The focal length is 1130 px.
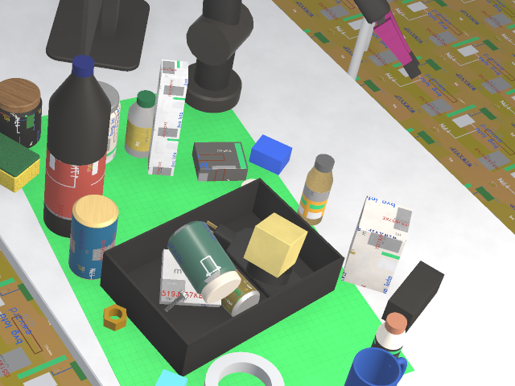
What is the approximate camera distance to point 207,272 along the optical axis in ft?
5.221

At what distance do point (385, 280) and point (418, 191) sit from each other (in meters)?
0.256

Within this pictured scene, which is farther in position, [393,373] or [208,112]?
[208,112]

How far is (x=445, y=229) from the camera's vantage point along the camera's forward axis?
1.895m

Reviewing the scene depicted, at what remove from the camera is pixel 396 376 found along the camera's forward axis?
5.041 ft

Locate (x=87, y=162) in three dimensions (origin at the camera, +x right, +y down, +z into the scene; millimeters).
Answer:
(-246, -45, 1637)

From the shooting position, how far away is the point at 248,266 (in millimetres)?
1708

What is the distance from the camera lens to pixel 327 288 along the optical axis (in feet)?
5.694

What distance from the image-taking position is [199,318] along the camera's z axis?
167.0 centimetres

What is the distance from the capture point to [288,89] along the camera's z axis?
2.090 meters

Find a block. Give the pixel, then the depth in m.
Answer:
[414, 293], 1.720 m

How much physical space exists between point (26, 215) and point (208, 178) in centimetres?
30.6

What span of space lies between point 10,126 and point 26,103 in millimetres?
49

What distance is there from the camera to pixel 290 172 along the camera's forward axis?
1.932 m

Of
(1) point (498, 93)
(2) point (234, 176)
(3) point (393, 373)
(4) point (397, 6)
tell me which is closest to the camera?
(3) point (393, 373)

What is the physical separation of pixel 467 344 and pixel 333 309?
0.211m

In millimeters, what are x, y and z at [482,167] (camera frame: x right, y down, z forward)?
(663, -75, 3343)

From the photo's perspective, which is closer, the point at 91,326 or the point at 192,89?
the point at 91,326
